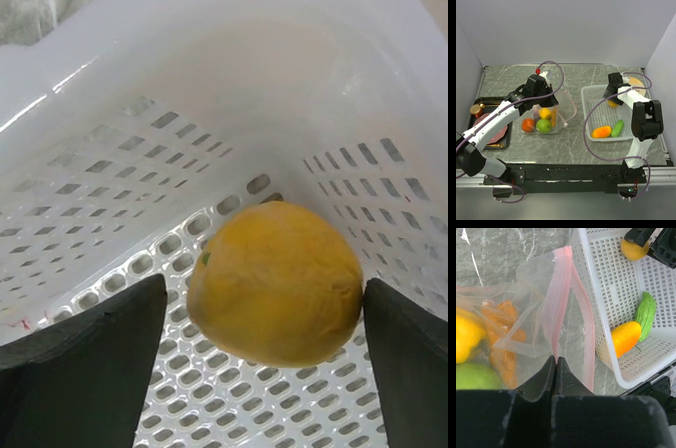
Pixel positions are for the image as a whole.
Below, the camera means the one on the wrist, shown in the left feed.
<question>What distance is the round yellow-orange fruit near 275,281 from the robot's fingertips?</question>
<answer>0.024 metres.</answer>
